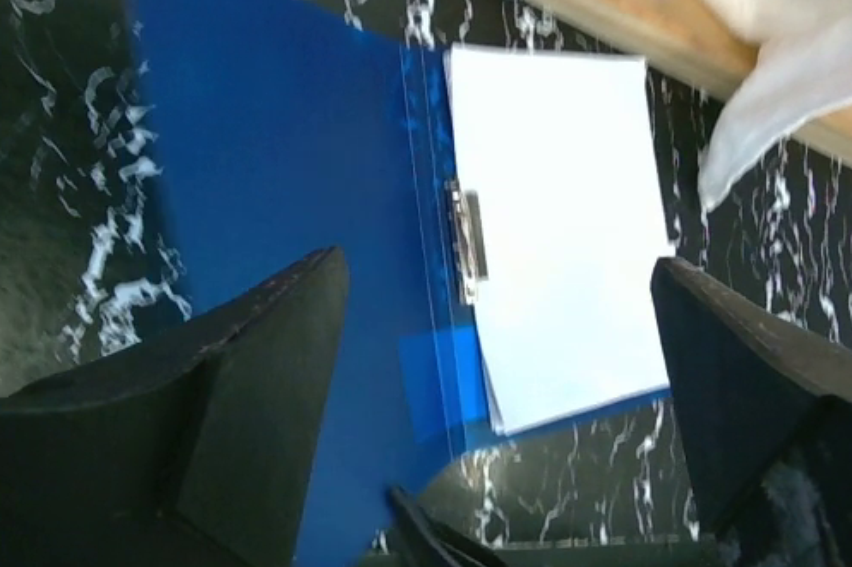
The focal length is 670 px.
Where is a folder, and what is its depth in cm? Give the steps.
Pixel: (300, 125)
Opposite edges: (182, 261), (482, 206)
Size in pixels = sqrt((482 - 182)^2 + (261 - 206)^2) = 305 px
Physical size ≈ 21.6 cm
Depth = focal length * physical size / size in pixels = 670 * 21.6 / 305 = 47.4 cm
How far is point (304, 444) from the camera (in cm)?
11.9
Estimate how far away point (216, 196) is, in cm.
43.5
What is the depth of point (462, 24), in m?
0.559
